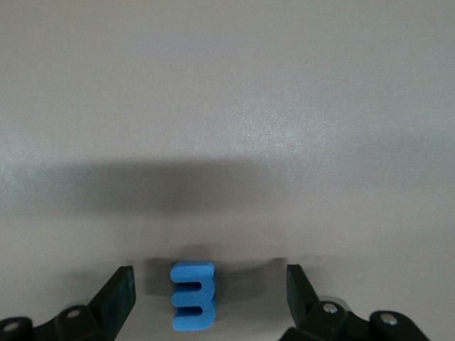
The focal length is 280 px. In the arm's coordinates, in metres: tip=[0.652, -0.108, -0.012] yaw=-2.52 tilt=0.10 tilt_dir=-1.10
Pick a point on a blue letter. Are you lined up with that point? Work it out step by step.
Blue letter: pixel (193, 295)
Spot straight below the gripper: (210, 271)
Offset right in the picture ≈ -0.009 m
Offset up in the picture ≈ -0.009 m
Picture right, in the arm's axes = (cos(yaw), sin(yaw)) = (cos(-2.52), sin(-2.52)) = (-0.813, -0.582)
Picture up, in the arm's axes = (-sin(yaw), cos(yaw)) = (0.582, -0.813)
Move = offset right × picture right + offset up × picture up = -0.009 × (-0.813, -0.582) + (-0.009) × (0.582, -0.813) = (0.002, 0.013) m
Target = tip + move = (0.652, -0.108) + (0.002, 0.013) = (0.654, -0.095) m
Distance to move = √(0.002² + 0.013²) = 0.013 m
Lined up (within 0.02 m)? 0.013 < 0.02, so yes
